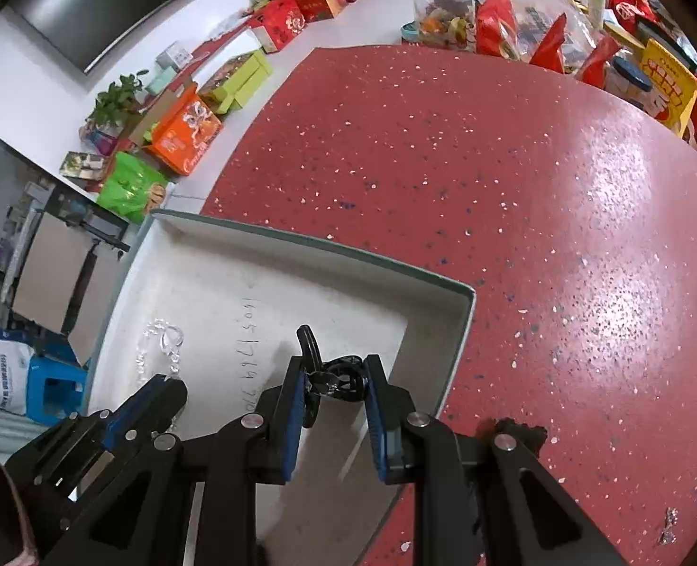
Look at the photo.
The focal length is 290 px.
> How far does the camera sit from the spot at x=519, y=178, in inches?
About 5.7 inches.
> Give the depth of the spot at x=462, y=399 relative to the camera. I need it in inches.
About 4.6 inches.
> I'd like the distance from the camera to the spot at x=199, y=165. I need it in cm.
About 114.1 centimeters.
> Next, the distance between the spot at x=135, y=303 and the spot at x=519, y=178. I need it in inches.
About 10.7 inches.
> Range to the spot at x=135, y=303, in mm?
About 172 millimeters.
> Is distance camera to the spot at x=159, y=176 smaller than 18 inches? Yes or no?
No.
